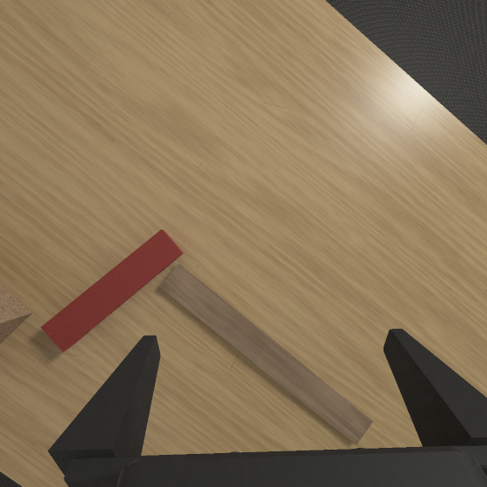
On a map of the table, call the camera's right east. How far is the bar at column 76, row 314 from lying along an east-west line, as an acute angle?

40 degrees

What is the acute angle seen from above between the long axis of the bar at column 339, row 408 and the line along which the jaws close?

41 degrees

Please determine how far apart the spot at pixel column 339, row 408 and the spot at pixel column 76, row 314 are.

265 mm

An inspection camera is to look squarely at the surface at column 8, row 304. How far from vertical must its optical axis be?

90 degrees

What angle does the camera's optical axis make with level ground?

83 degrees

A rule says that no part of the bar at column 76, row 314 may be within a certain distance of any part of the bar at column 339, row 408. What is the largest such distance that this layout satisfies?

5 mm

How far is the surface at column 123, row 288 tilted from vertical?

90 degrees

